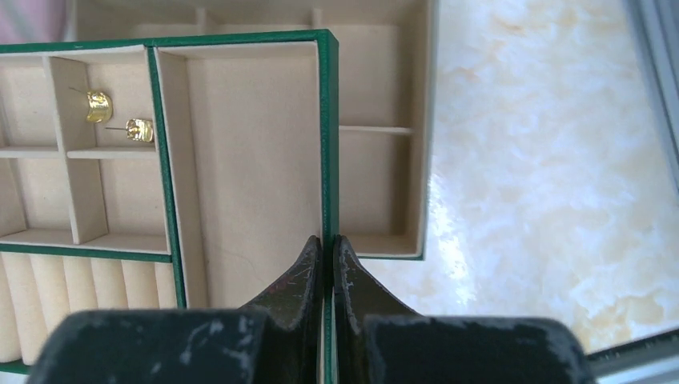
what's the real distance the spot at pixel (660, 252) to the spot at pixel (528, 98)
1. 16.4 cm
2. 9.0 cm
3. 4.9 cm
1. 16.4 cm
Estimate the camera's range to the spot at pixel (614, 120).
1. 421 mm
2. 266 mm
2. 266 mm
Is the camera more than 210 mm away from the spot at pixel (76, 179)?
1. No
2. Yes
1. No
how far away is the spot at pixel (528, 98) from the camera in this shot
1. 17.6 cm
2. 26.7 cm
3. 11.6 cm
2. 26.7 cm
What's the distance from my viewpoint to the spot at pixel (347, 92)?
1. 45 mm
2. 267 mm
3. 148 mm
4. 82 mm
2. 267 mm
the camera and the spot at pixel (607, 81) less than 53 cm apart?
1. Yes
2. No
1. Yes
